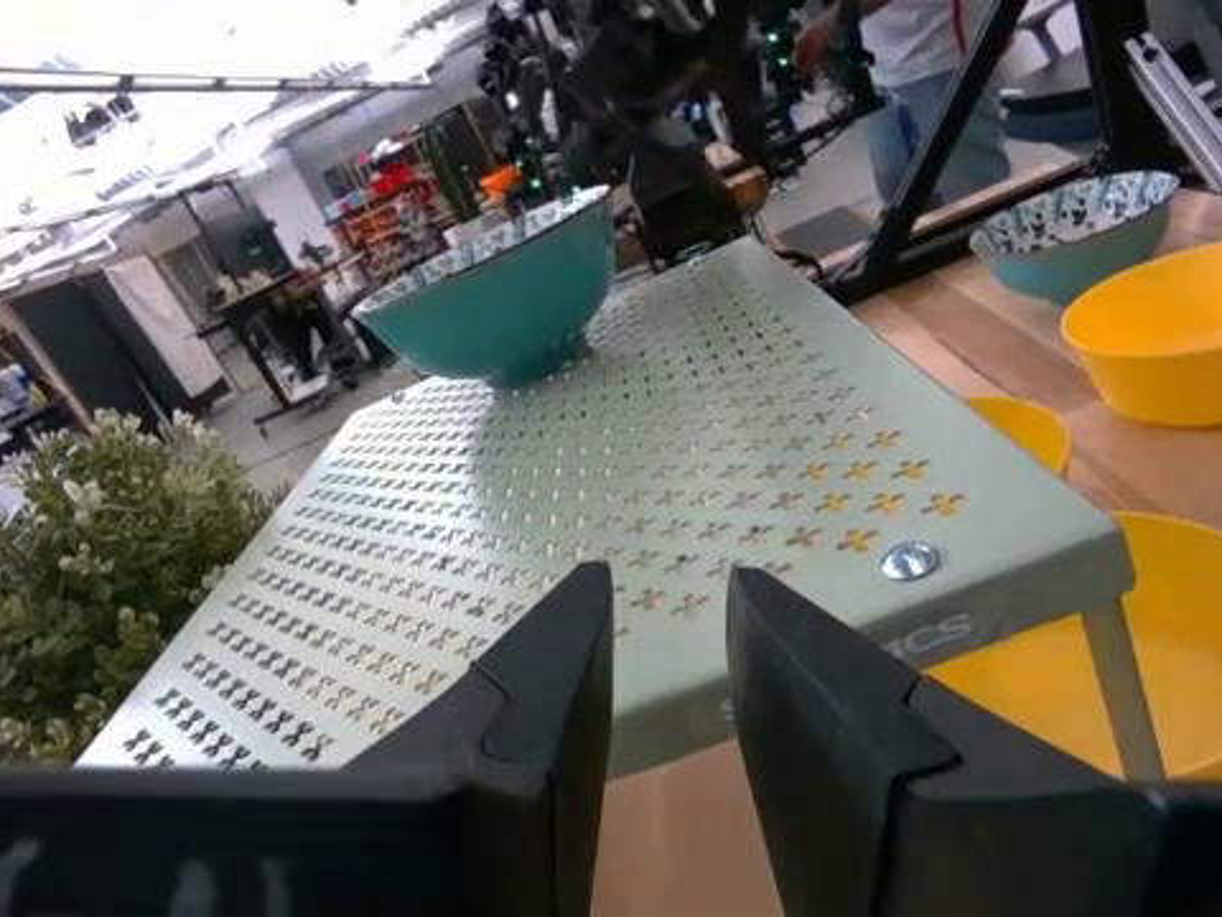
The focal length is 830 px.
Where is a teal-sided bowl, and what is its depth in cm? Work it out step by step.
Position in the image: (482, 317)
Endpoints: (407, 359), (612, 256)
Size in the image = √((612 − 407)² + (359 − 256)²) = 229 px
True size ≈ 9.2 cm
Depth = focal length × true size ÷ size in the image = 830 × 9.2 ÷ 229 = 33.3 cm
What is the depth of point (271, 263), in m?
3.997
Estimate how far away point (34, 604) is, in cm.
30.6
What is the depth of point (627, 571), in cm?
16.2
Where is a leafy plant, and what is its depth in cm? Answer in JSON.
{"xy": [39, 597], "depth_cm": 30.8}
